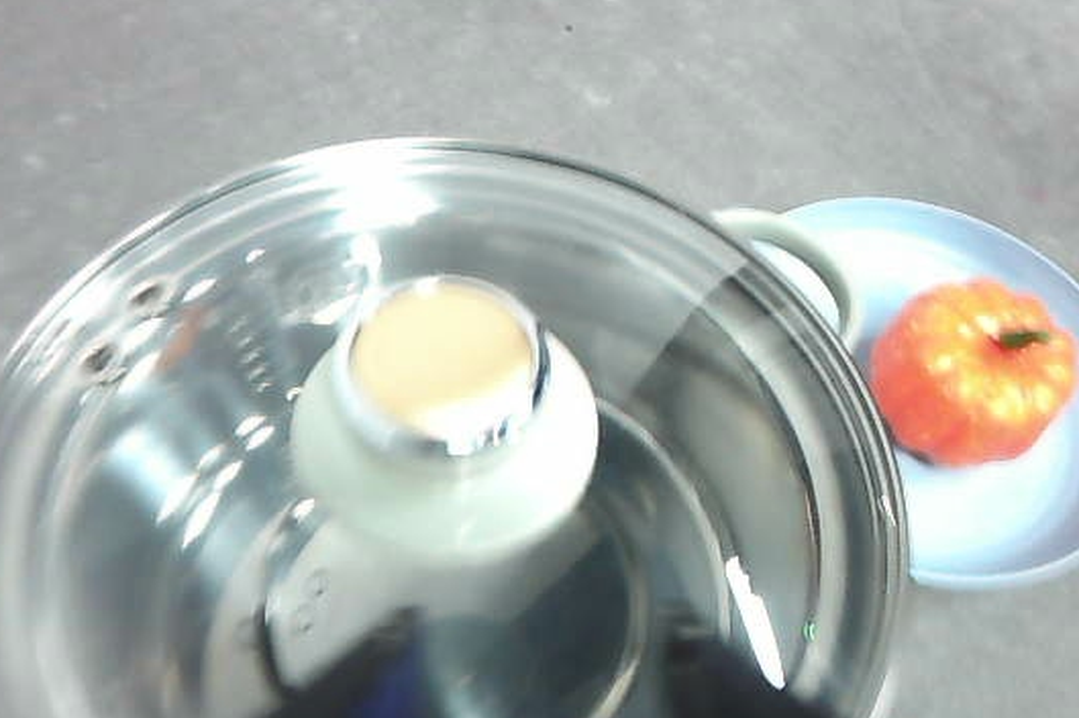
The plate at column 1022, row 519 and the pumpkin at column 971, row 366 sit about 76 mm from each other.
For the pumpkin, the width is 72 mm.
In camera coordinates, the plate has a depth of 394 mm.
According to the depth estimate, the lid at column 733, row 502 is 282 mm from the camera.
